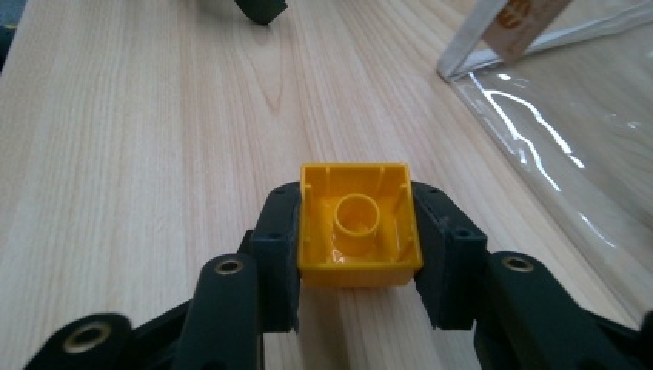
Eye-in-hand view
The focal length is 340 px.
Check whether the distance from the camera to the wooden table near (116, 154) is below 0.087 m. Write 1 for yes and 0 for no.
0

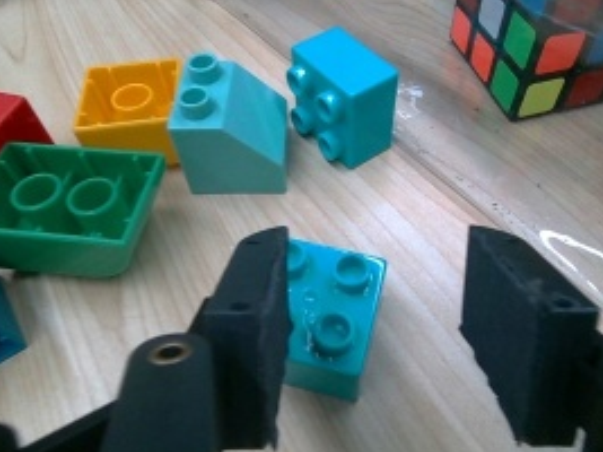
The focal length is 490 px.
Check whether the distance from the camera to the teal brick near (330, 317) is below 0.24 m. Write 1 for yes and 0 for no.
1

